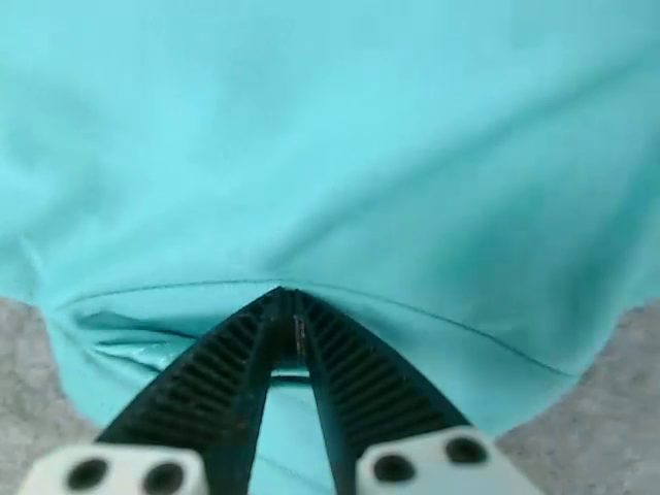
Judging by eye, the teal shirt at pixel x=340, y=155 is 11.4 centimetres from the camera.
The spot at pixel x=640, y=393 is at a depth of 15.1 centimetres.
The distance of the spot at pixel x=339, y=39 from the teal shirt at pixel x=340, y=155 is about 2.6 centimetres.
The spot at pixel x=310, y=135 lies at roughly 11.4 centimetres from the camera.
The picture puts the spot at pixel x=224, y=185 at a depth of 12.0 centimetres.
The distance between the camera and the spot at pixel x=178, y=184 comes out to 12.2 centimetres.
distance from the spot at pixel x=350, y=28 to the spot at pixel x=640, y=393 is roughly 14.4 centimetres
